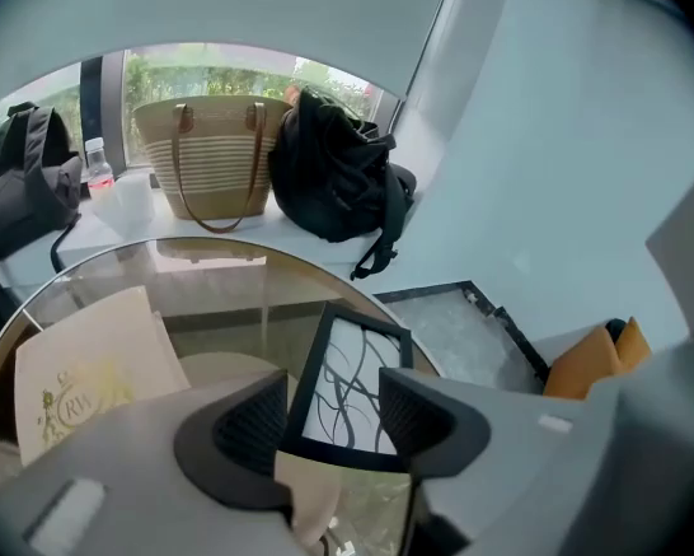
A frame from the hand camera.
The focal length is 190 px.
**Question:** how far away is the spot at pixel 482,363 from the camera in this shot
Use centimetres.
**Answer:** roughly 84.6 cm

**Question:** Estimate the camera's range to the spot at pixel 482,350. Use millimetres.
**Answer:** roughly 916 mm

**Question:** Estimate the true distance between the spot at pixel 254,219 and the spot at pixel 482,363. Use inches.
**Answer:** roughly 46.6 in

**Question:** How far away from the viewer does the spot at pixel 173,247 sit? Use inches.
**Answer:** roughly 8.8 in

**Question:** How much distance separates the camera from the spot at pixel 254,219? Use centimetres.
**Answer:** roughly 44.0 cm

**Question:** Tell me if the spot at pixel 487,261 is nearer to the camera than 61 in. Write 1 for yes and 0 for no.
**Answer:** 1

